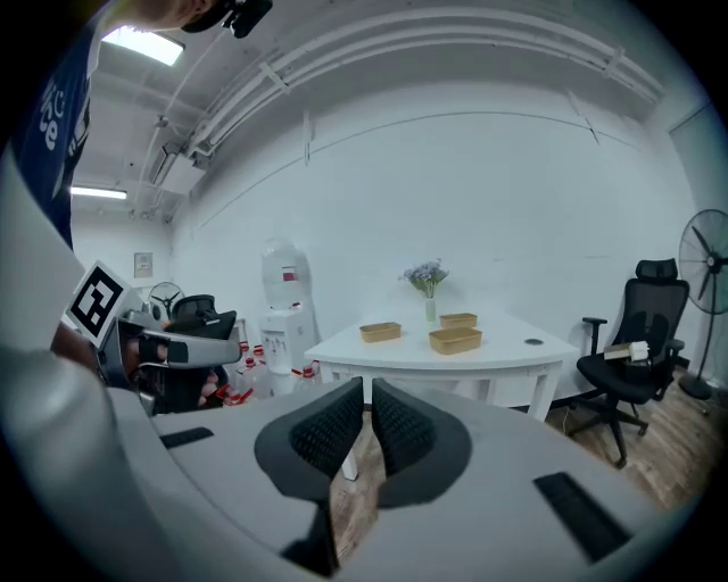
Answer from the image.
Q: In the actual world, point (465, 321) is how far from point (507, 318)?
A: approx. 29.6 centimeters
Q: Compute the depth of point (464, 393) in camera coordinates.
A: approx. 97.6 centimeters
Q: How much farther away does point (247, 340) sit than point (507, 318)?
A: approx. 91.1 centimeters
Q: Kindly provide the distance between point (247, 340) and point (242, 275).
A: approx. 72.3 centimeters
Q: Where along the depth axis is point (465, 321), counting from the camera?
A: approx. 70.5 centimeters
